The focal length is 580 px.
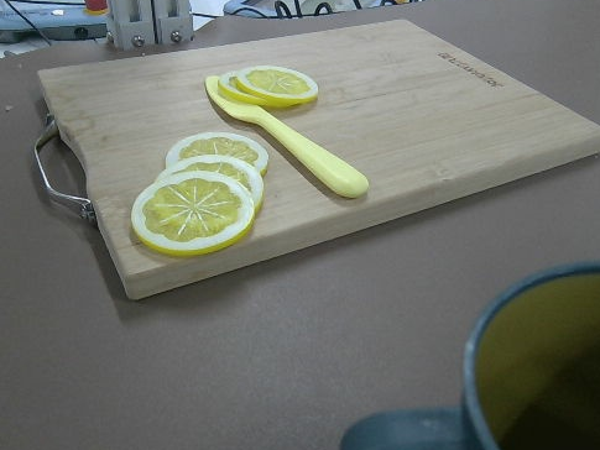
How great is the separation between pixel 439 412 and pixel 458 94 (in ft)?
1.09

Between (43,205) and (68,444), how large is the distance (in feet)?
0.50

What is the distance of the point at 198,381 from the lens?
0.23 m

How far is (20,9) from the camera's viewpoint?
2.531 feet

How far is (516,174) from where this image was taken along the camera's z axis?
35.5cm

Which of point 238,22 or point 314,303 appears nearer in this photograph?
point 314,303

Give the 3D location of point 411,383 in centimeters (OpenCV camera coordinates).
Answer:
(4.6, 6.5, 23.5)

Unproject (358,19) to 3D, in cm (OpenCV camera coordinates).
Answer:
(5.9, -20.7, 57.6)

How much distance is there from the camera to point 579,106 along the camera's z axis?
0.45m

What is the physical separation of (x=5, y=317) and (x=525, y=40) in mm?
512

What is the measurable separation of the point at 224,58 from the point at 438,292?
0.27 metres

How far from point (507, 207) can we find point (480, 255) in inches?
2.04

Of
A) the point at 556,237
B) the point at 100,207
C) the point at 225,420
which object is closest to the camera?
the point at 225,420

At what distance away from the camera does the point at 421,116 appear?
0.39 m

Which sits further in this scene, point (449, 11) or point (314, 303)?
point (449, 11)

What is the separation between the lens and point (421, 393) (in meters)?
0.23

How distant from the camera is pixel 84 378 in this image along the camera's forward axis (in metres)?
0.23

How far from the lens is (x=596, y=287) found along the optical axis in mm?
144

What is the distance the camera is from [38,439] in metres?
0.21

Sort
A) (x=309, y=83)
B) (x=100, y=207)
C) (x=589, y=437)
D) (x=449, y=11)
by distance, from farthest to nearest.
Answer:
(x=449, y=11)
(x=309, y=83)
(x=100, y=207)
(x=589, y=437)

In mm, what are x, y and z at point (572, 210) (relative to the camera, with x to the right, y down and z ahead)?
(161, -8, 335)

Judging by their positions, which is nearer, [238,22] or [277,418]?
[277,418]

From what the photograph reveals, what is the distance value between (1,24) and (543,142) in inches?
27.16
